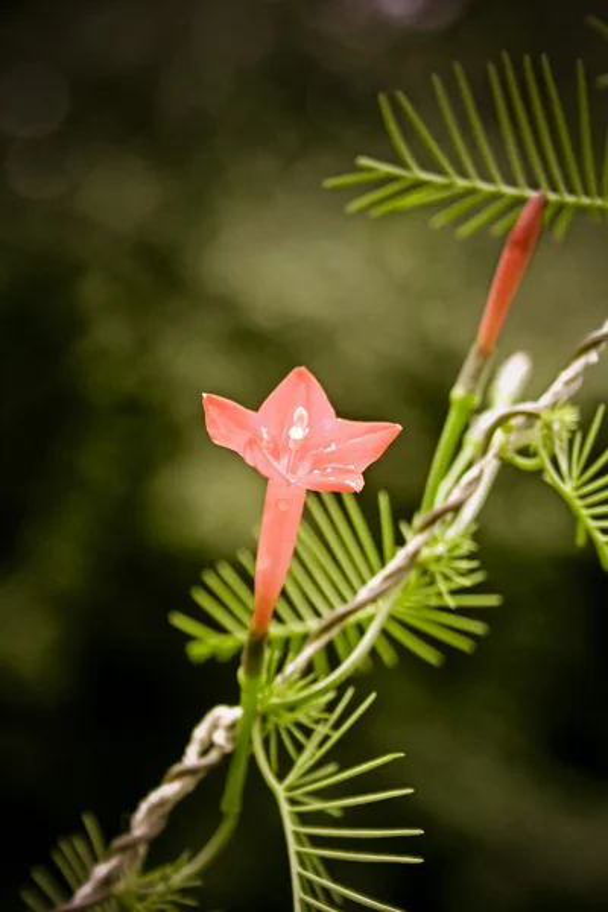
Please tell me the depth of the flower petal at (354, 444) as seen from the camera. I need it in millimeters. About 151 mm.
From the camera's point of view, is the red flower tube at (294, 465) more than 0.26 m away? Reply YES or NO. NO.
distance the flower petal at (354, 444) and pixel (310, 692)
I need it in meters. Just about 0.04 m.
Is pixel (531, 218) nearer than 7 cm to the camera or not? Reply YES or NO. NO.
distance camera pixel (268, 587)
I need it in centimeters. I'd say 16 cm.
